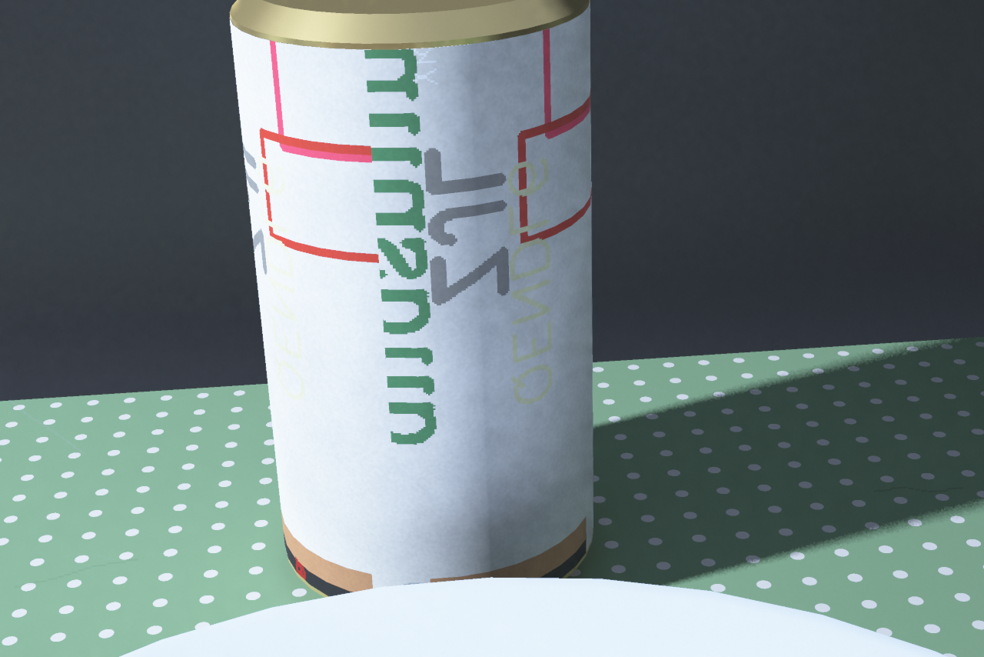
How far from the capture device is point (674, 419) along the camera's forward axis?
37.8 centimetres

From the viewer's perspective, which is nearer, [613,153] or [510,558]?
[510,558]

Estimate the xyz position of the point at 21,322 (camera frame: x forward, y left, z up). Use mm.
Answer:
(437, 136, 2)

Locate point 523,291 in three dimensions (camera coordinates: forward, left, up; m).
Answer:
(0.275, -0.006, 0.007)

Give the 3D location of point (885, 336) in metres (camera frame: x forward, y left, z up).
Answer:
(0.462, -0.120, -0.002)

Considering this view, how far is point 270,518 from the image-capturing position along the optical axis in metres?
0.342

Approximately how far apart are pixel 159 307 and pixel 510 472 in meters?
0.184

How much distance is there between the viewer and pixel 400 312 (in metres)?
0.270

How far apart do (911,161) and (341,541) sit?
0.744 ft

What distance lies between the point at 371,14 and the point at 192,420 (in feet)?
0.537

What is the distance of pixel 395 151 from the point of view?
258 mm

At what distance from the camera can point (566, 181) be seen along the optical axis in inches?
10.85

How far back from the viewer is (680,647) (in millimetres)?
262

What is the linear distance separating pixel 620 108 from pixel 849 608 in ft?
0.570

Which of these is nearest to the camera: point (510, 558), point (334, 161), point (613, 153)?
point (334, 161)

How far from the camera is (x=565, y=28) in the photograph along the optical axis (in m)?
0.264

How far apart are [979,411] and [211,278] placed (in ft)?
0.699

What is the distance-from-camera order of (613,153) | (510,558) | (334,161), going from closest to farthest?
1. (334,161)
2. (510,558)
3. (613,153)

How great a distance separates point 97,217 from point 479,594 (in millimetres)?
204

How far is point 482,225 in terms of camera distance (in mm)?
266

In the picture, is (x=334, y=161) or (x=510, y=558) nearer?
(x=334, y=161)

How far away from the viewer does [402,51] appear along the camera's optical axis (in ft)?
0.822
